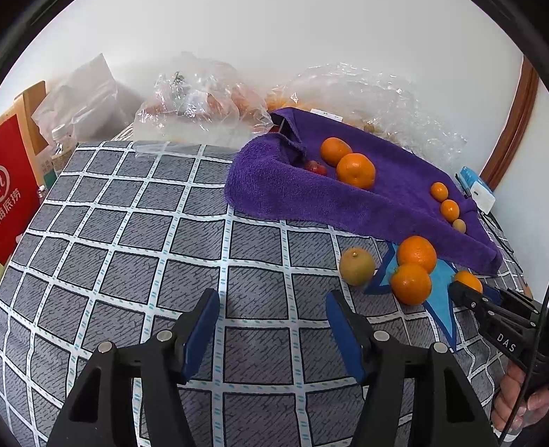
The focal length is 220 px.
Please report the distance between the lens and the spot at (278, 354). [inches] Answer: 4 in
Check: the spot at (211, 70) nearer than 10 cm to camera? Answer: no
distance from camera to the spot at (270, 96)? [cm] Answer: 35 cm
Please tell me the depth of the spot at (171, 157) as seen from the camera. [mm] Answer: 197 mm
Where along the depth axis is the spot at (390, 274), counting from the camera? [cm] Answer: 16 cm
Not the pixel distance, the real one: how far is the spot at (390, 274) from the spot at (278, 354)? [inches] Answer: 4 in
